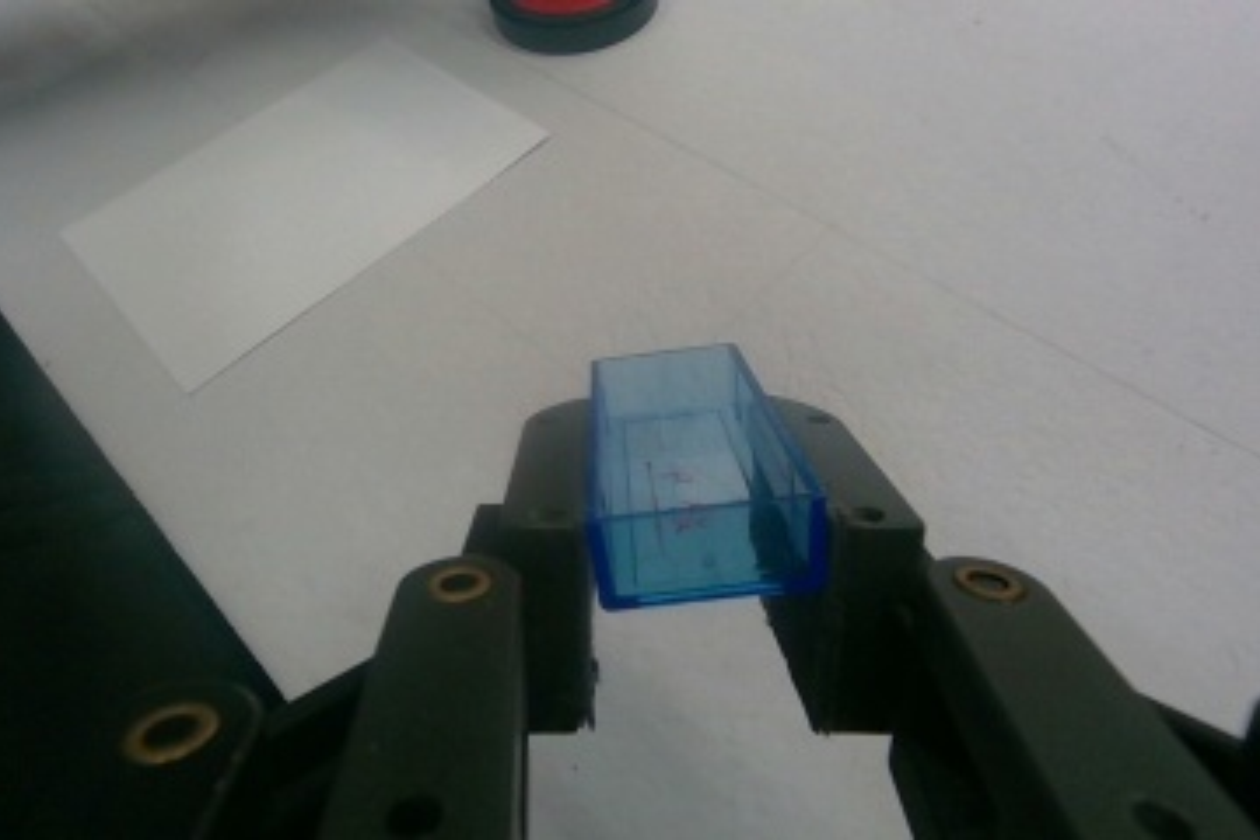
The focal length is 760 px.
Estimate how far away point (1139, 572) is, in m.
0.171
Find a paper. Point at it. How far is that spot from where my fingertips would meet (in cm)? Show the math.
Where the fingertips would meet: pixel (667, 463), depth ≈ 11.2 cm
Paper: pixel (225, 246), depth ≈ 25.8 cm
Forward = object depth - fingertip depth = 25.8 - 11.2 = 14.6 cm
Right of the fingertips ≈ -13.9 cm
Down from the fingertips ≈ -6.5 cm
Distance = √(forward² + right² + down²) = √(14.6² + (-13.9)² + (-6.5)²) = 21.2 cm
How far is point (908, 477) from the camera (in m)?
0.189
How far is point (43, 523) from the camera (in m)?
0.212
